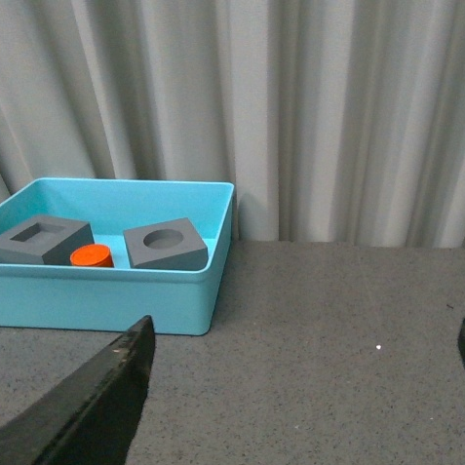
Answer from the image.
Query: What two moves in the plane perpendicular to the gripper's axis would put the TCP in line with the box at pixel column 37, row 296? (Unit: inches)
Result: left by 10.6 inches, then down by 8.2 inches
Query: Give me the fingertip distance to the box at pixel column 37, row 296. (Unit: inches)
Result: 17.1 inches
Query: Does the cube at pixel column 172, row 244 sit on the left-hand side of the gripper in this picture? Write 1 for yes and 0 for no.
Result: 1
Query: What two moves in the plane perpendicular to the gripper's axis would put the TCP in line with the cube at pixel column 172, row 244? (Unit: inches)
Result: left by 5.2 inches, then down by 7.6 inches
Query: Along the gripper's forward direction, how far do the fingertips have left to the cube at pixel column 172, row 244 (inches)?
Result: 14.2 inches
